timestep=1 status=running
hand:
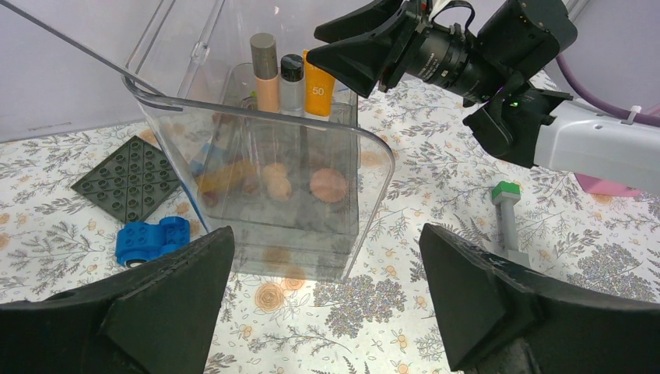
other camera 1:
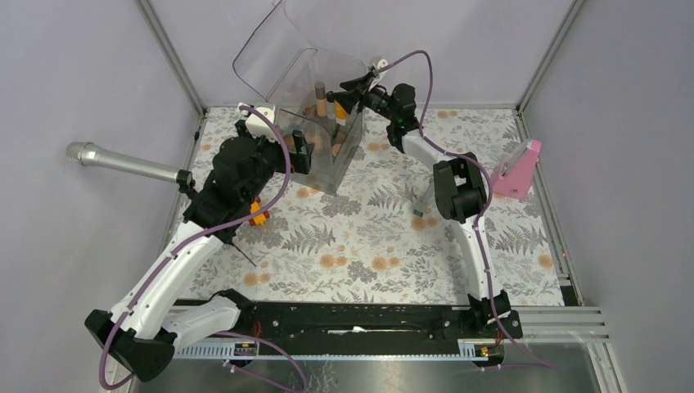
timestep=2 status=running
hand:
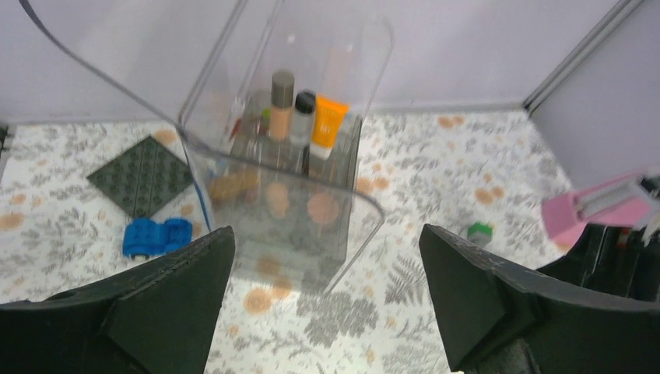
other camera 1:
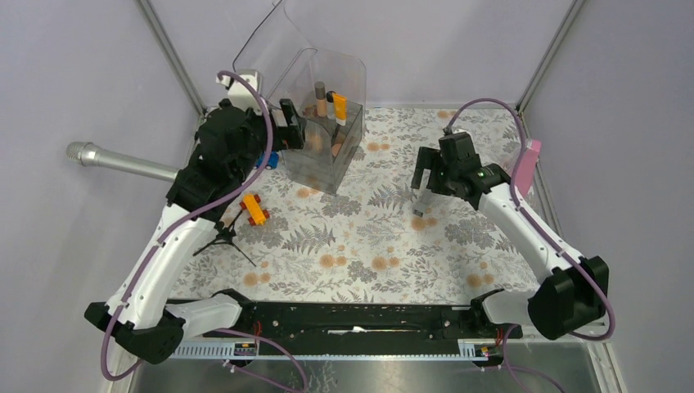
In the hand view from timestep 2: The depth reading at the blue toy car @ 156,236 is four hundred ninety-six millimetres.
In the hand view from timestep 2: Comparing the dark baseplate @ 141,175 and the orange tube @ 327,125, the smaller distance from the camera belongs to the orange tube.
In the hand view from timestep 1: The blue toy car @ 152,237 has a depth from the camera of four hundred fifty-three millimetres.
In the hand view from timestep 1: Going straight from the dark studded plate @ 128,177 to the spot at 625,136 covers six hundred twenty-one millimetres.
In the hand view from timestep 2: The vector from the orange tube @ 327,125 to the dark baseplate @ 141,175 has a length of three hundred forty-one millimetres.
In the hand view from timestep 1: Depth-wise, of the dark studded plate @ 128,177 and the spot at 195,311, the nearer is the spot at 195,311.
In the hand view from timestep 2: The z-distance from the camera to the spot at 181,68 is five hundred seventy-two millimetres.
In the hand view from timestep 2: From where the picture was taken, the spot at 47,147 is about five hundred seventy-two millimetres away.
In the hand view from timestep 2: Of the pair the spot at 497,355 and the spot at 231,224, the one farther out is the spot at 231,224.
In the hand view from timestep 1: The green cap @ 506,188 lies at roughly five hundred fifty-four millimetres from the camera.
